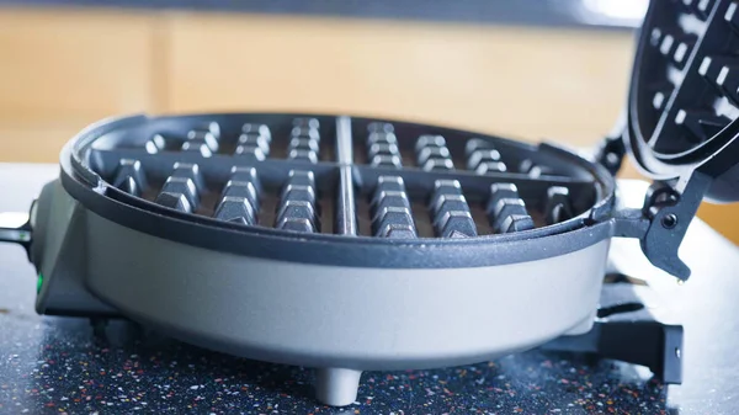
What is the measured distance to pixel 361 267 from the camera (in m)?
0.66

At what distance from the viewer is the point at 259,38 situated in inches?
105

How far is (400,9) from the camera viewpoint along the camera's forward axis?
268 centimetres

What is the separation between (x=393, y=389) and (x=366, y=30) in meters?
2.00

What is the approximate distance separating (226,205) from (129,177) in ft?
0.45

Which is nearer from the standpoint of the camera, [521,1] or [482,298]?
[482,298]

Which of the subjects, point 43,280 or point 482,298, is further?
point 43,280

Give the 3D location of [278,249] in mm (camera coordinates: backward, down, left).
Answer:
(-654, 30, 66)

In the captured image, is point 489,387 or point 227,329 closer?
point 227,329

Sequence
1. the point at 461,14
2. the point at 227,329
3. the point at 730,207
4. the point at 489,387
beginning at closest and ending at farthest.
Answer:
1. the point at 227,329
2. the point at 489,387
3. the point at 730,207
4. the point at 461,14

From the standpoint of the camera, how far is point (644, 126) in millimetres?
1049

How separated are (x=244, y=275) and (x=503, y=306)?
20cm

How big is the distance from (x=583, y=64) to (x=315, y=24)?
83 centimetres

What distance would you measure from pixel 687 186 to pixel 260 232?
0.40 metres

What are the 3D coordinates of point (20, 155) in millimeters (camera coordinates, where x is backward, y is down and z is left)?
(-2695, -154, 1043)

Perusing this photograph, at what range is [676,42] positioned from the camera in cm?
102

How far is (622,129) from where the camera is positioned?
3.64 ft

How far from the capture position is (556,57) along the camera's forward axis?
2766 millimetres

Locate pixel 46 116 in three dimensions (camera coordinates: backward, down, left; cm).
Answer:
(-272, -27, 97)

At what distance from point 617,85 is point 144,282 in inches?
92.4

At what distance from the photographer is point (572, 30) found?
2.74 m

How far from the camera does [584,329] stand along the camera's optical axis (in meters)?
0.83

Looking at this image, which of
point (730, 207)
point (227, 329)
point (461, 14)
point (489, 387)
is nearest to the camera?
point (227, 329)
